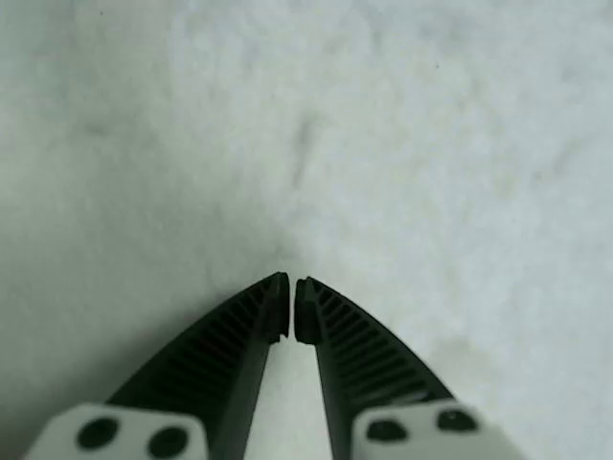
### Distance of point (420, 203) from the lens? (in m) Answer in a sentence.
I'd estimate 0.138 m.

### Depth reading at point (329, 158)? (in m) Tell me briefly.
Roughly 0.137 m.

### From the camera, how far is point (539, 339)? (in m) Answer in a sentence.
Its depth is about 0.141 m.

### What is the depth value of point (473, 317)? (in m) Tell me briefly.
Roughly 0.139 m from the viewpoint.

### How far from the camera would you say point (45, 341) is? (in m) Tell me briefly.
Approximately 0.127 m.

### Along the viewing direction, how far away is point (45, 101)? (in m) Tell me briefly.
Looks like 0.131 m.

### Tell me how far into the scene point (577, 345) sits, measured from the camera. (in m) Answer in a sentence.
I'd say 0.142 m.

